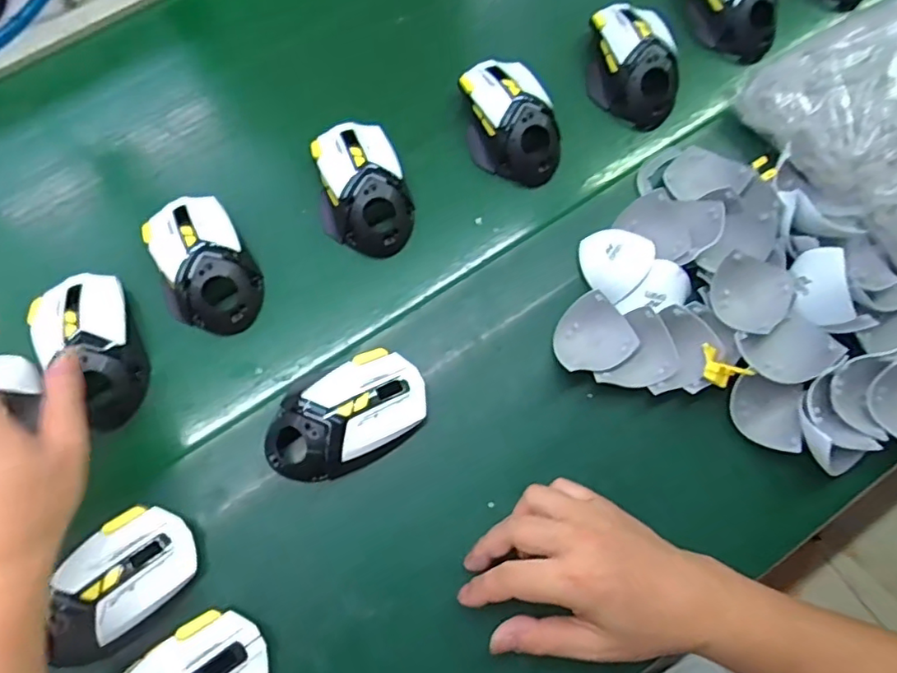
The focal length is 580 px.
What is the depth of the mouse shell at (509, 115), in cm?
49.2
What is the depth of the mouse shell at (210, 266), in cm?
45.0
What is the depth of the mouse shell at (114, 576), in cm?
37.5
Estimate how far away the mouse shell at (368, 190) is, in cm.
47.0
